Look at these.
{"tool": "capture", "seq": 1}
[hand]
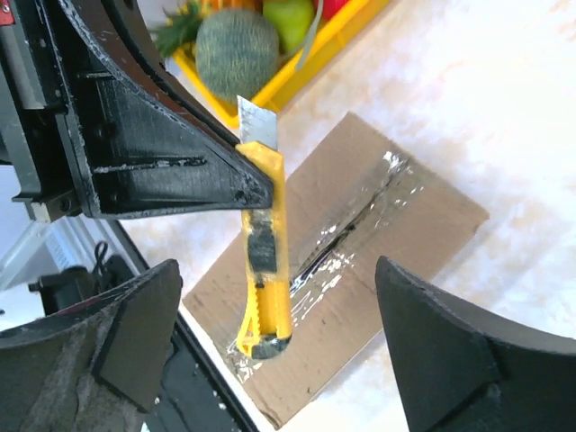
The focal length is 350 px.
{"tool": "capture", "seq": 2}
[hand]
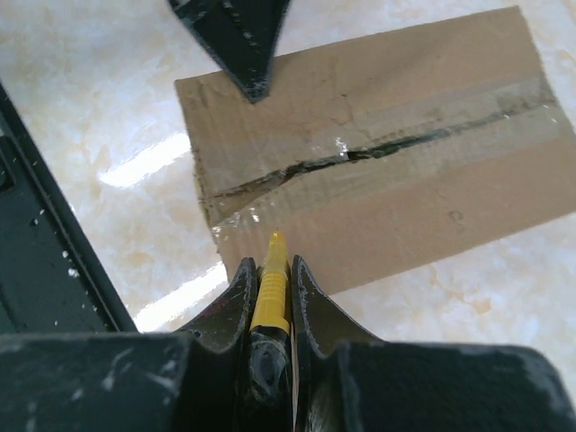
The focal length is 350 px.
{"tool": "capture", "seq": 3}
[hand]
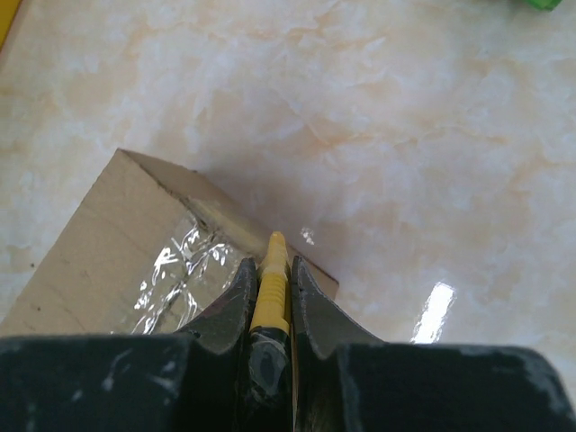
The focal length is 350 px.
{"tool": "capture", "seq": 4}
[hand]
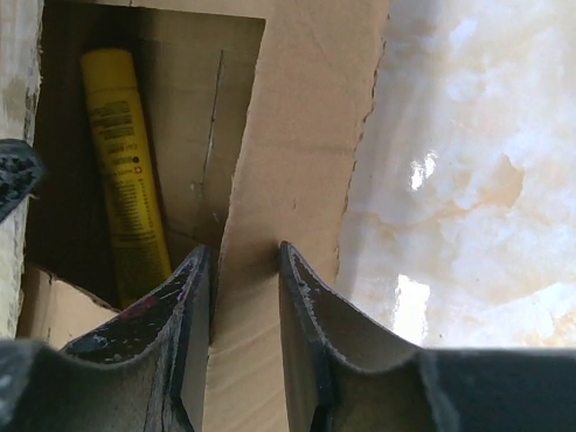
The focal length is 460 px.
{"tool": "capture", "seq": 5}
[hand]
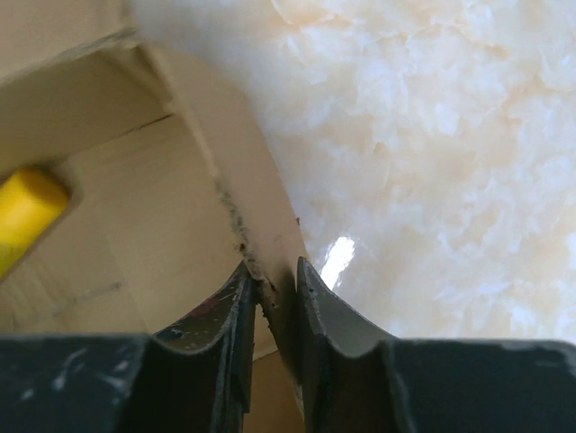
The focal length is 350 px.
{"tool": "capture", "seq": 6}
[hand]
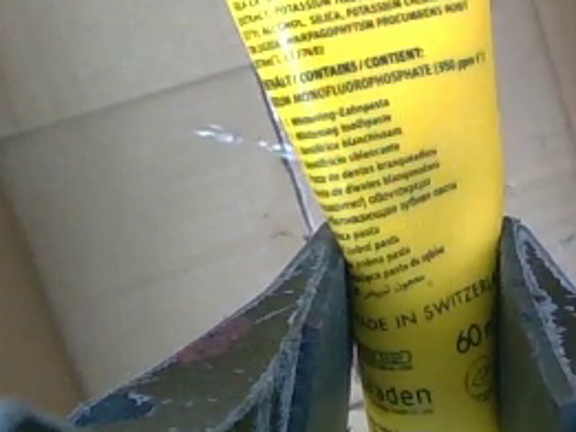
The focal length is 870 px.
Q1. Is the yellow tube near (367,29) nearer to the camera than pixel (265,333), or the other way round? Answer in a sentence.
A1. In the comparison between pixel (265,333) and the yellow tube near (367,29), the closer to the camera is pixel (265,333).

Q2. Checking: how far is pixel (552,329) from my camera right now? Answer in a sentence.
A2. The distance from the camera to pixel (552,329) comes out to 9.4 centimetres.

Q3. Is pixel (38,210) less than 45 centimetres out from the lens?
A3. Yes

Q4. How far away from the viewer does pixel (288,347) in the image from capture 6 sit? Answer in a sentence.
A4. The distance between the lens and pixel (288,347) in the image from capture 6 is 9.4 centimetres.

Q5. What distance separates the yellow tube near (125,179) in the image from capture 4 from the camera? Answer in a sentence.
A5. The yellow tube near (125,179) in the image from capture 4 has a depth from the camera of 21.5 centimetres.

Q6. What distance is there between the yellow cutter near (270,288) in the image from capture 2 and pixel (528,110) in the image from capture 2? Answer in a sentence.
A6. Taking depth into account, the yellow cutter near (270,288) in the image from capture 2 and pixel (528,110) in the image from capture 2 are 25.5 centimetres apart.

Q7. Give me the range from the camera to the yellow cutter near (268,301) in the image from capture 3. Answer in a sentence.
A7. The estimated depth of the yellow cutter near (268,301) in the image from capture 3 from the camera is 9.6 centimetres.

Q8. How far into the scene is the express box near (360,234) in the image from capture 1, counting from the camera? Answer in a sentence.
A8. The express box near (360,234) in the image from capture 1 lies at roughly 32.7 centimetres from the camera.

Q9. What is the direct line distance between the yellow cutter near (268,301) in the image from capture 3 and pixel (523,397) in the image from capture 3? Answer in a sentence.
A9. The real-world distance between the yellow cutter near (268,301) in the image from capture 3 and pixel (523,397) in the image from capture 3 is approximately 7.0 centimetres.

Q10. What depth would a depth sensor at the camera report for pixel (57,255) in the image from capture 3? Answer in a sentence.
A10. The camera sees pixel (57,255) in the image from capture 3 at a depth of 21.8 centimetres.

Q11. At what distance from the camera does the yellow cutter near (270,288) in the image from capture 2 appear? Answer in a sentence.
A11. The camera is separated from the yellow cutter near (270,288) in the image from capture 2 by 10.7 centimetres.

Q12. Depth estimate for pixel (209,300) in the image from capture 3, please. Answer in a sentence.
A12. The camera is separated from pixel (209,300) in the image from capture 3 by 20.0 centimetres.

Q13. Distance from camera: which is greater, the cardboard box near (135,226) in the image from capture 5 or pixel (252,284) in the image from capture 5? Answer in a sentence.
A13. Comparing pixel (252,284) in the image from capture 5 and the cardboard box near (135,226) in the image from capture 5, the more distant object is the cardboard box near (135,226) in the image from capture 5.

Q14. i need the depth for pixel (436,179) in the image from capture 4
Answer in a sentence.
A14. Along the camera's viewing axis, pixel (436,179) in the image from capture 4 is 20.3 centimetres out.

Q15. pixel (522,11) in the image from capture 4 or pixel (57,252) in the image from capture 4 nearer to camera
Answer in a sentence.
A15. Depth-wise, of pixel (522,11) in the image from capture 4 and pixel (57,252) in the image from capture 4, the nearer is pixel (522,11) in the image from capture 4.

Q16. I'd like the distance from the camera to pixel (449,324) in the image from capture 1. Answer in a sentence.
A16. Along the camera's viewing axis, pixel (449,324) in the image from capture 1 is 8.4 centimetres out.

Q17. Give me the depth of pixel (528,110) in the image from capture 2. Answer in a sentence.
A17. Pixel (528,110) in the image from capture 2 sits 25.5 centimetres from the camera.

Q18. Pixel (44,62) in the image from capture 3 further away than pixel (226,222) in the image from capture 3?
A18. Yes

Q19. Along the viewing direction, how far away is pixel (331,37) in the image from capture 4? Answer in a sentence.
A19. The distance from the camera to pixel (331,37) in the image from capture 4 is 13.5 centimetres.

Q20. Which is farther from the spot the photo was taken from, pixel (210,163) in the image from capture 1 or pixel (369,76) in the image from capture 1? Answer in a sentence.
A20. Depth comparison of pixel (210,163) in the image from capture 1 and pixel (369,76) in the image from capture 1: the farther is pixel (369,76) in the image from capture 1.

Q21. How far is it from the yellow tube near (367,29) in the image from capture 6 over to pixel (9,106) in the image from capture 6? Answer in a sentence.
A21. distance from the yellow tube near (367,29) in the image from capture 6 to pixel (9,106) in the image from capture 6 is roughly 15.9 centimetres

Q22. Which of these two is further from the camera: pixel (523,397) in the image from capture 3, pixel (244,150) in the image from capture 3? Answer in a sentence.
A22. Between pixel (523,397) in the image from capture 3 and pixel (244,150) in the image from capture 3, the more distant from the lens is pixel (244,150) in the image from capture 3.

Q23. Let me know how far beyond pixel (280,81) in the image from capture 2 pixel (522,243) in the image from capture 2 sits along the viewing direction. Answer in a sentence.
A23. The depth offset of pixel (522,243) in the image from capture 2 relative to pixel (280,81) in the image from capture 2 is 10.4 centimetres.

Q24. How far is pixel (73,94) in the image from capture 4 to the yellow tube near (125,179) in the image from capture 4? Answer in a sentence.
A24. Measured point to point, pixel (73,94) in the image from capture 4 and the yellow tube near (125,179) in the image from capture 4 are 4.8 centimetres apart.

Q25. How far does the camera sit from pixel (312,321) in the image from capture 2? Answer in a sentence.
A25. The distance between the lens and pixel (312,321) in the image from capture 2 is 8.4 centimetres.

